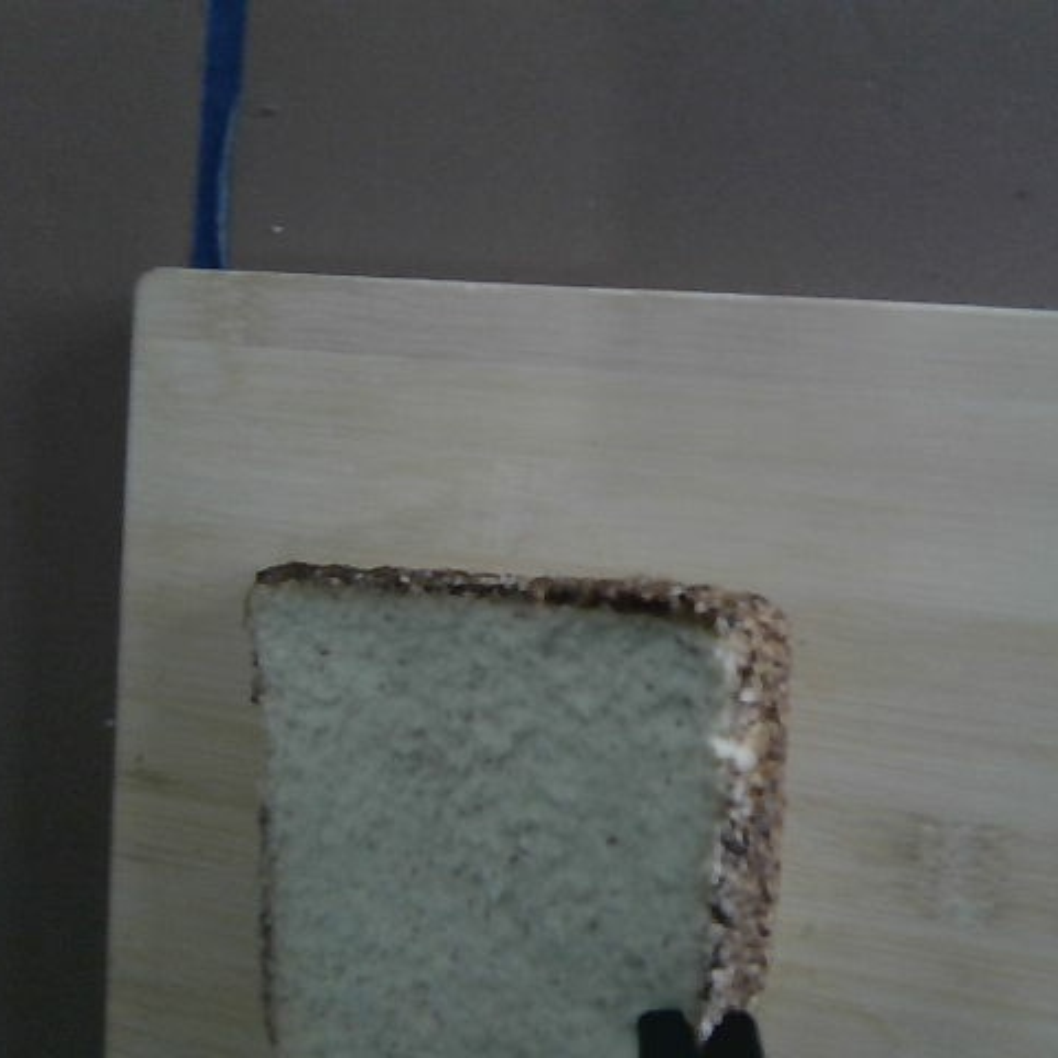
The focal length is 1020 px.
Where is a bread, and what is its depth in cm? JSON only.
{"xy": [525, 787], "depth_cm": 14.6}
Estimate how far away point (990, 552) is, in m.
0.17
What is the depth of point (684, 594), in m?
0.14
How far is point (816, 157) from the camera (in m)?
0.20
